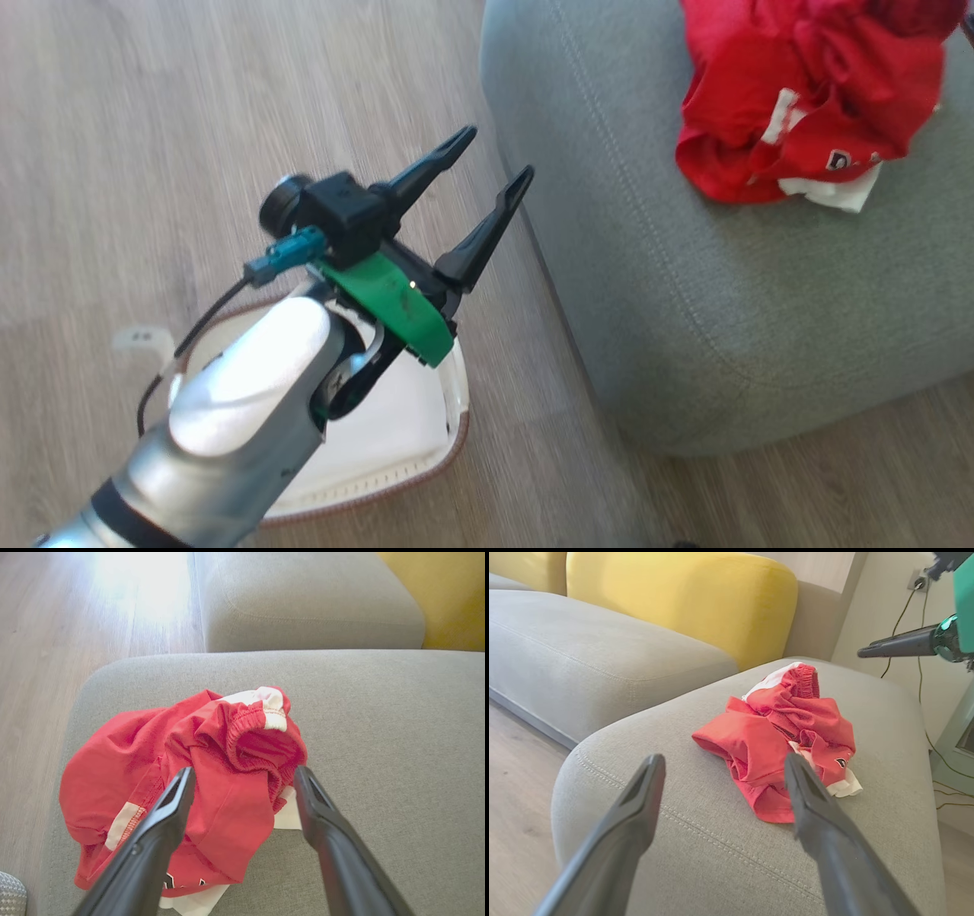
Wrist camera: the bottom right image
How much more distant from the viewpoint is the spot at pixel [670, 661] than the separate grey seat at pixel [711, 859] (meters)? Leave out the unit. 0.488
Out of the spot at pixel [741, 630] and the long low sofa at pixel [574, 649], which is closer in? long low sofa at pixel [574, 649]
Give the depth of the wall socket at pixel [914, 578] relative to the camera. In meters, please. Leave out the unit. 1.215
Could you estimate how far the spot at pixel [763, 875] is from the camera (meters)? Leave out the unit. 0.322
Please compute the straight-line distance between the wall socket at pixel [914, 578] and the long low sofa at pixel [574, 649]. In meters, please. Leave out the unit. 1.325
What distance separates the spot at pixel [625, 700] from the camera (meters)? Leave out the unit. 0.726
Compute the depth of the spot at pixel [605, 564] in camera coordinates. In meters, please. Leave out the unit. 1.301
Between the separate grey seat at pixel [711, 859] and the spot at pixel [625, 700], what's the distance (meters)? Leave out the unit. 0.505
